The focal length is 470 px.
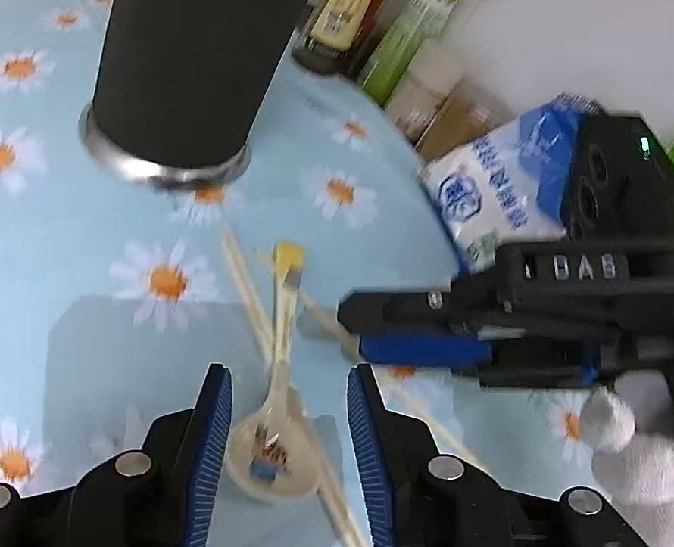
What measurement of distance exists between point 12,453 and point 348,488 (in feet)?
0.482

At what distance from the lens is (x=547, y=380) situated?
8.26 inches

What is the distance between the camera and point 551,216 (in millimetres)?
346

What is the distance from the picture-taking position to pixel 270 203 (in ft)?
0.974

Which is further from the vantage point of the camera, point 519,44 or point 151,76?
point 519,44

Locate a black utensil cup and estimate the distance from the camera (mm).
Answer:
(200, 36), 200 mm

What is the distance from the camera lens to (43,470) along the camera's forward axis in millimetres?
143

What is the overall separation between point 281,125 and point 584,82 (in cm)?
27.2

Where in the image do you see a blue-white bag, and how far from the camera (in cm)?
[503, 188], 36.0 cm

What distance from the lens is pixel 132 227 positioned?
0.771 feet

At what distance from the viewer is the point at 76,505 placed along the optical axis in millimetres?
61

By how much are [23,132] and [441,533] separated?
0.301 meters

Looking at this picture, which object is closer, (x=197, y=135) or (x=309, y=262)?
(x=197, y=135)

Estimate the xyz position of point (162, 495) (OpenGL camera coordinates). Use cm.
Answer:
(-3.0, -3.9, -7.2)

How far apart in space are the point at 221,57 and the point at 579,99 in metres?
0.310

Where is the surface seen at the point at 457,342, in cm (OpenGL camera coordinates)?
(5.5, -3.1, -20.6)

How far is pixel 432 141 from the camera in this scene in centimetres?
40.9

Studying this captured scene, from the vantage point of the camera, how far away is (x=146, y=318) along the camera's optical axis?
20.7 cm
